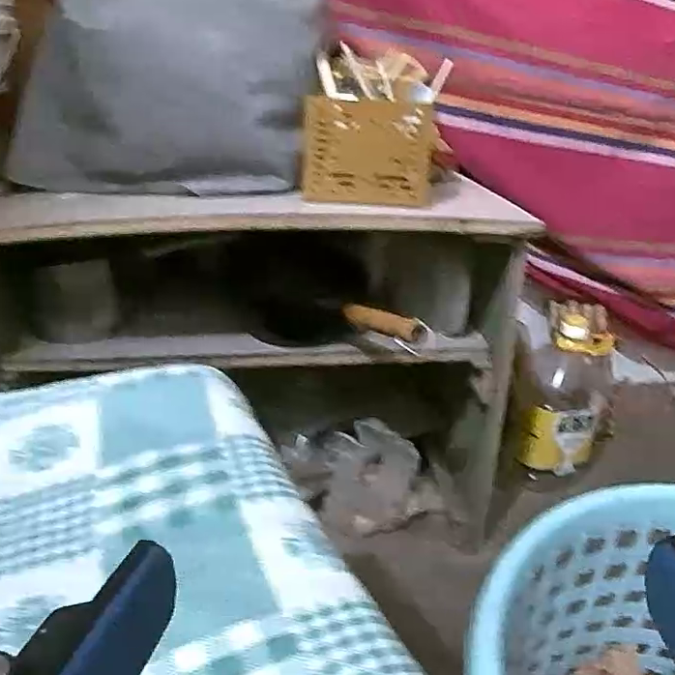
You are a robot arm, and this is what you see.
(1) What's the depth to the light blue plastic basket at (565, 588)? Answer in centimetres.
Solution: About 32.0 cm.
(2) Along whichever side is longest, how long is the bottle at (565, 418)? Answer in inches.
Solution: About 13.2 in.
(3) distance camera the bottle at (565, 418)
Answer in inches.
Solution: About 42.0 in.
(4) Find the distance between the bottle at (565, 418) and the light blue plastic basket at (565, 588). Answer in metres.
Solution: About 0.775 m.
